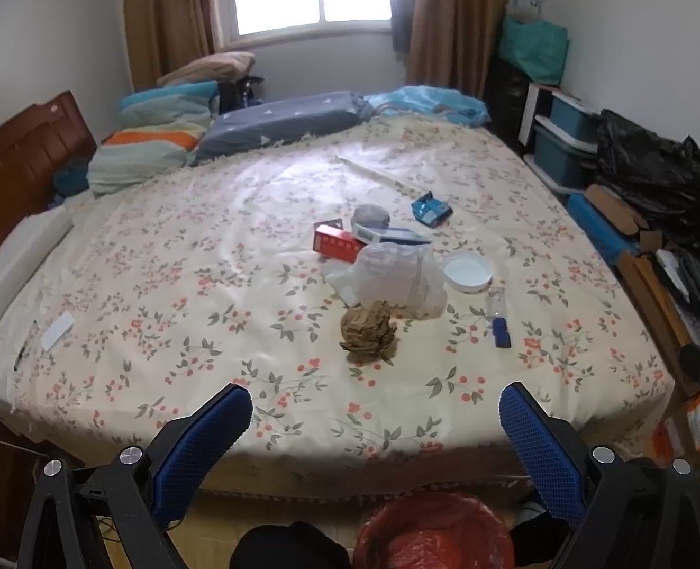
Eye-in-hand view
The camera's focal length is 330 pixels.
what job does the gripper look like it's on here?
It looks like clearing the loose items off the bed, probably into the lined bin at the front.
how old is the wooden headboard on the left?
Can't tell its age from a photo.
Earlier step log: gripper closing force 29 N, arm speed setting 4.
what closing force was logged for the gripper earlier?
The log gives a closing force of 29 N.
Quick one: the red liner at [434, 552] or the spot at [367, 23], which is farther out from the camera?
the spot at [367, 23]
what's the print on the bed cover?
It has sprigs of small red or pink flowers or berries with grey-green leaves on a cream background.
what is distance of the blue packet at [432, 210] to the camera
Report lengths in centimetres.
approximately 64.5 cm
